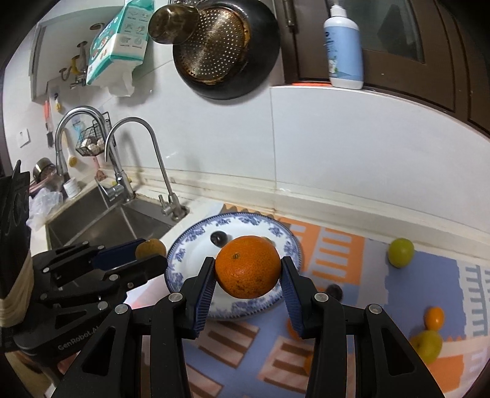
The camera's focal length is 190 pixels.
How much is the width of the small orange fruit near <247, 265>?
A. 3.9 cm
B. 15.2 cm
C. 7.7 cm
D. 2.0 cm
A
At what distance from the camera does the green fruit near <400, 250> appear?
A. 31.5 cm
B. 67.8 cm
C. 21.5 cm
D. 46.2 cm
C
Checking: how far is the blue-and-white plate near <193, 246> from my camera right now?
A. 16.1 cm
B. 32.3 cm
B
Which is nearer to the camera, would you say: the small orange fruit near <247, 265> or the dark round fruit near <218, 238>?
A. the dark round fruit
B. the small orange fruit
B
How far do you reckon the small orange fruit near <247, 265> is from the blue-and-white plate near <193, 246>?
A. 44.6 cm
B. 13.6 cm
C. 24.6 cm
C
